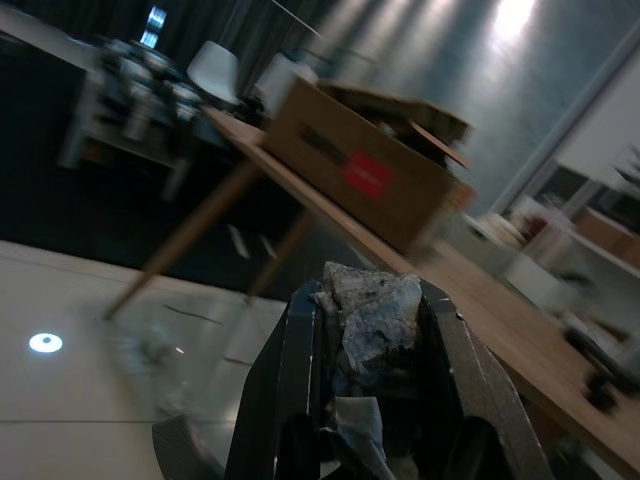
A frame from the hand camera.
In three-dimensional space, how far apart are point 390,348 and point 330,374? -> Roughly 0.5 inches in a straight line.
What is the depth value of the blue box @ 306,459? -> The camera can't see the blue box from here.
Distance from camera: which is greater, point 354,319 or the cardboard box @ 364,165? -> I think the cardboard box @ 364,165.
